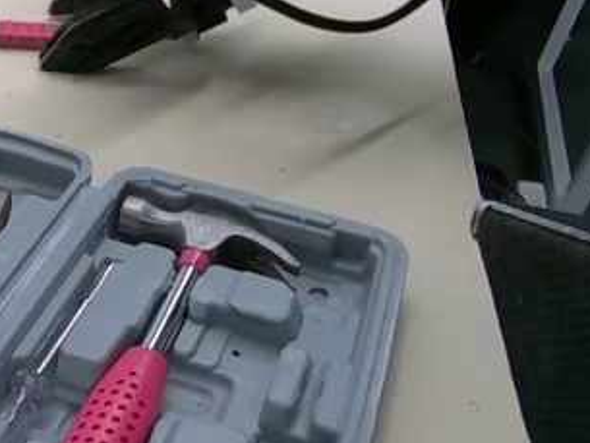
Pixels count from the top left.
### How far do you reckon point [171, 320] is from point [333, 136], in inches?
Around 6.4 inches.

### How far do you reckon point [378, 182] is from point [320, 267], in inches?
Around 3.2 inches.

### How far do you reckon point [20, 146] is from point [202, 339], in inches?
Around 4.6 inches.

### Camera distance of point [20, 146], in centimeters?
Roughly 29.8 centimeters from the viewpoint.

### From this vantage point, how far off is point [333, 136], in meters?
Somewhere near 0.380 meters.

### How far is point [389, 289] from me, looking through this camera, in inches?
Close to 10.9 inches.

